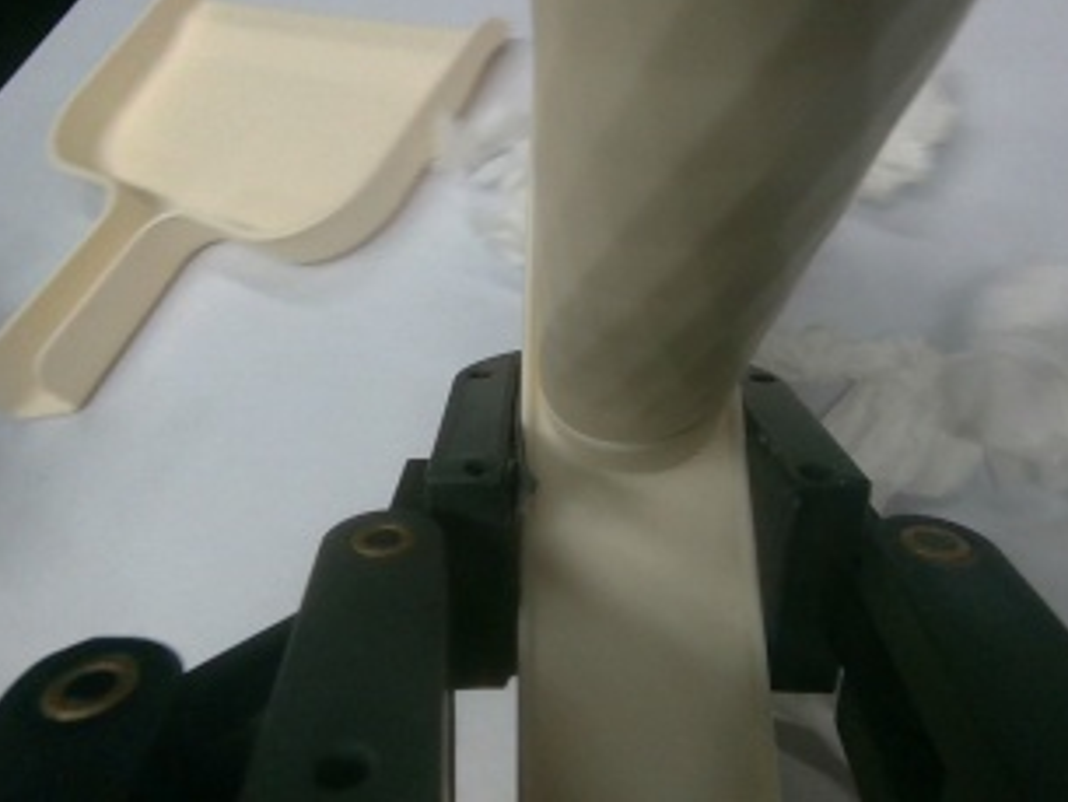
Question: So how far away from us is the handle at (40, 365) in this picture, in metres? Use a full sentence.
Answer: The z-distance from the camera to the handle at (40, 365) is 0.230m.

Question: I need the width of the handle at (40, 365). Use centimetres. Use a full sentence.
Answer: The handle at (40, 365) is roughly 3.1cm across.

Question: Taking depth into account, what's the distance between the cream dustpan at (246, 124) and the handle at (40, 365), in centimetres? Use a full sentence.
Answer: A straight line from the cream dustpan at (246, 124) to the handle at (40, 365) would be 11.2cm long.

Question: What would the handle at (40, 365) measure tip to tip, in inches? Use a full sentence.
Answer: In the real world, the longest dimension of the handle at (40, 365) is about 3.3in.

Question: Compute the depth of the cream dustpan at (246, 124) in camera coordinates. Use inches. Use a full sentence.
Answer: Looking through the camera, the cream dustpan at (246, 124) is about 11.0in away.

